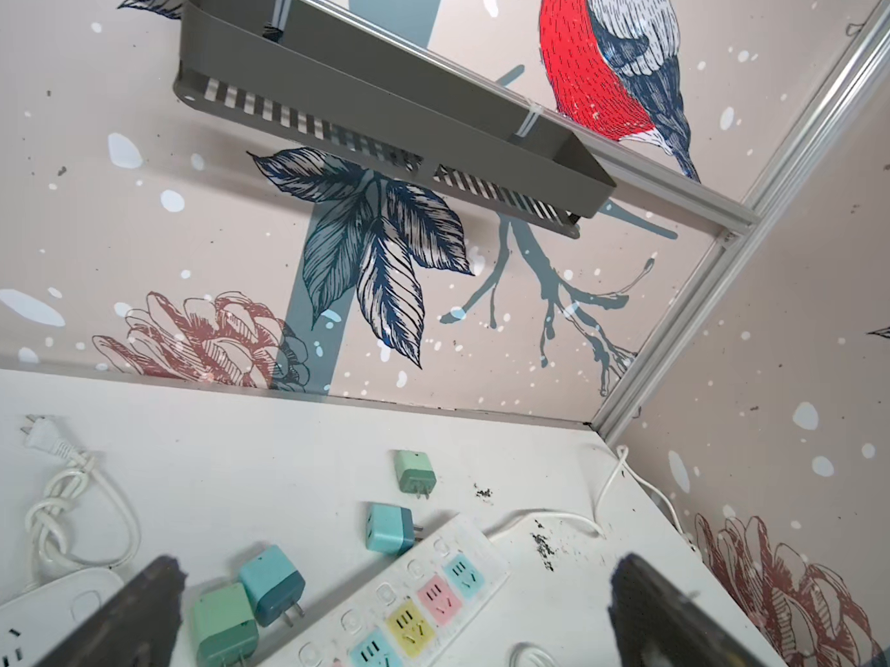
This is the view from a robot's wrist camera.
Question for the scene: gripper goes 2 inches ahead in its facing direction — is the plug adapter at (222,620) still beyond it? yes
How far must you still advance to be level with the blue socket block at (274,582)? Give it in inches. approximately 6.9 inches
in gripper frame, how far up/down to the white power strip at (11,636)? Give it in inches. 8.0 inches down
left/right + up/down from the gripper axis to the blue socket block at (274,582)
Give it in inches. 3.8 inches left / 10.0 inches down
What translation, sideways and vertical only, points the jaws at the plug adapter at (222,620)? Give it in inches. 5.0 inches left / 9.7 inches down
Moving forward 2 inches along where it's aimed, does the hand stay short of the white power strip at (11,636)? yes
